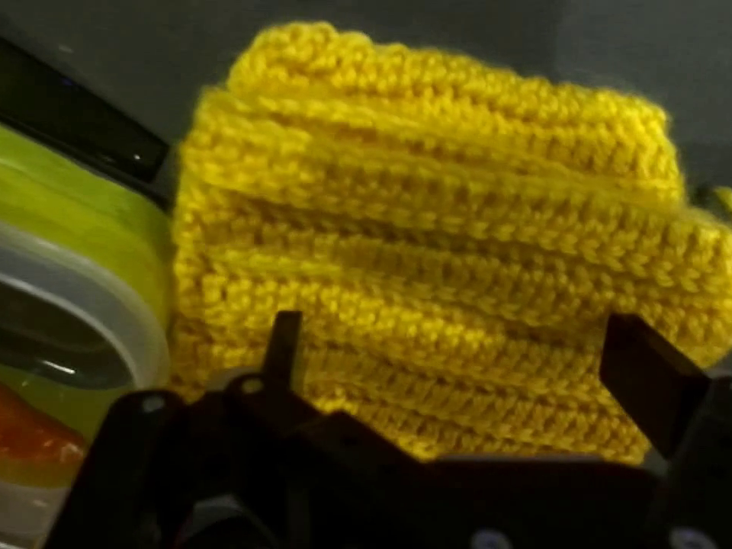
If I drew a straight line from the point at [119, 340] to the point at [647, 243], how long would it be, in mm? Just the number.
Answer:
140
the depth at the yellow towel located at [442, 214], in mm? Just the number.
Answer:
149
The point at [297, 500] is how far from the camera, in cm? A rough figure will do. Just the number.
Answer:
10
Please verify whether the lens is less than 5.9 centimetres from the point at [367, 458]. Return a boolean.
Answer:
false
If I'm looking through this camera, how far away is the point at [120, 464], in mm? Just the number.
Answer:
90
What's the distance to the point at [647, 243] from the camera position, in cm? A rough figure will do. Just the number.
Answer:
15
